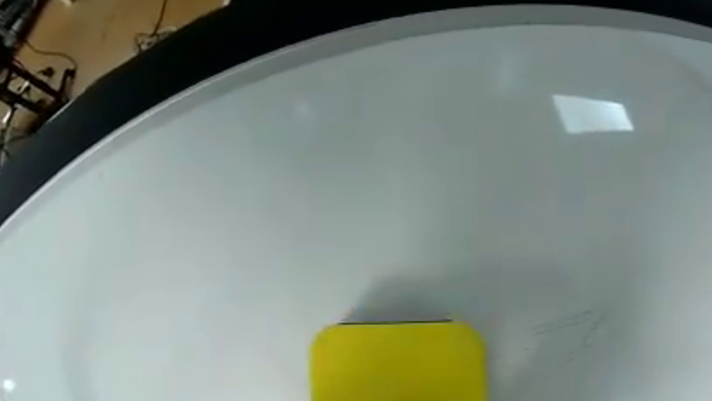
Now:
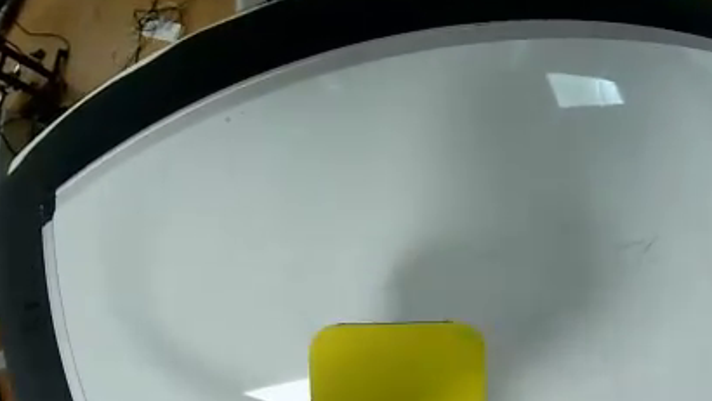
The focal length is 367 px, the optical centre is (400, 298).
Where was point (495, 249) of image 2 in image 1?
hidden
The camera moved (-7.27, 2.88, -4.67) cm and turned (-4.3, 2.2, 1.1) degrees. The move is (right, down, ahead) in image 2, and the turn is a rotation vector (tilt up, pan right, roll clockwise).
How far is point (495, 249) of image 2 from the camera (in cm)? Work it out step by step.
Match in image 1: hidden, so can't triangulate
Estimated depth ≈ 17.6 cm
